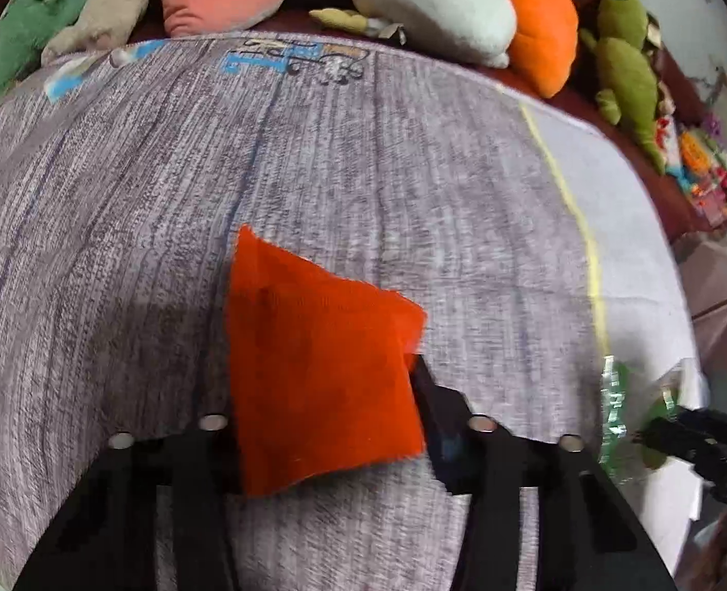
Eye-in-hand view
estimated depth of the orange wrapper @ <317, 357> - 9.0 cm
the spot at pixel <369, 491> z distance from camera - 11.4 cm
which nearer the spot at pixel <543, 95> vs the bed cover @ <147, 208> - the bed cover @ <147, 208>
the orange wrapper @ <317, 357> distance from the spot at pixel <415, 403> - 3.2 cm
deeper of the spot at pixel <415, 403> and the spot at pixel <207, 276> - the spot at pixel <207, 276>
the spot at pixel <90, 141> distance to camera - 14.4 cm
camera range to the spot at pixel <554, 332> - 16.7 cm
